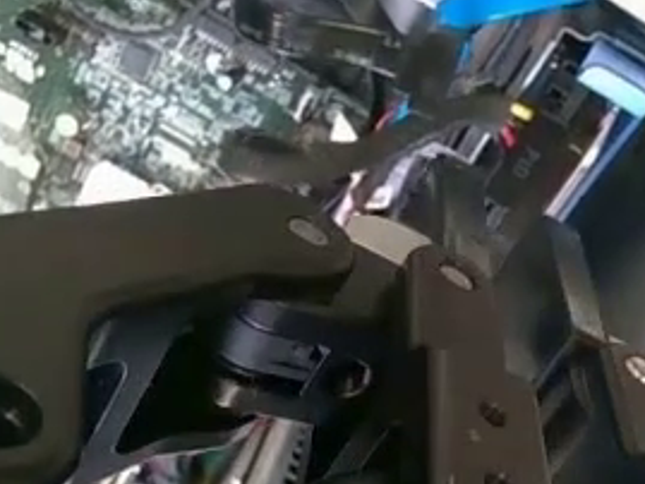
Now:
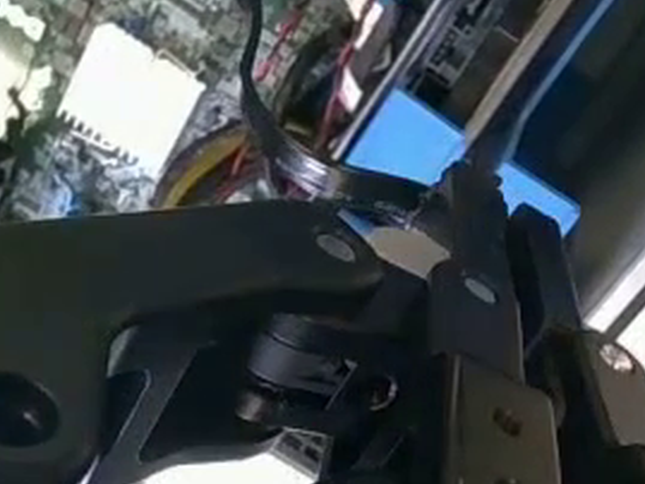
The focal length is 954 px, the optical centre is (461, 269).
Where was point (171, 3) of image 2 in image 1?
[163, 140]
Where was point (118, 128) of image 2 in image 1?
hidden
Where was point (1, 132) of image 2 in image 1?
hidden
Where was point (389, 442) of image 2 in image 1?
on the gripper
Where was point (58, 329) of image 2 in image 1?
on the gripper
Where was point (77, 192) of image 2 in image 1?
hidden
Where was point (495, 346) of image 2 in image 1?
on the gripper
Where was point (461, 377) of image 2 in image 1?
on the gripper
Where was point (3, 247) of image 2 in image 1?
on the gripper
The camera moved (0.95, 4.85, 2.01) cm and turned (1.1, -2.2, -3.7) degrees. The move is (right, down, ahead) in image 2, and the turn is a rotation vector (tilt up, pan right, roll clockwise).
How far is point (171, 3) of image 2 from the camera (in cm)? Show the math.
In image 1: (163, 140)
Lens distortion: small
Corrected for the turn = (163, 140) rotated by (-1.1, 2.2, 3.7) degrees = (212, 142)
Shift in y = 142 - 3 = 139 px
Pixels from centre = 142 - 269 = -127 px
Depth = (focal length * move down - pixels from centre * move ahead) / shift = (954 * 4.85 - (-127) * 2.01) / 139 = (4626.9 - (-255.27)) / 139 = 4882.17 / 139 = 35.1 cm
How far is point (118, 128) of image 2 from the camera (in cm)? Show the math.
In image 1: hidden, so can't triangulate
Depth by eye ≈ 36.3 cm
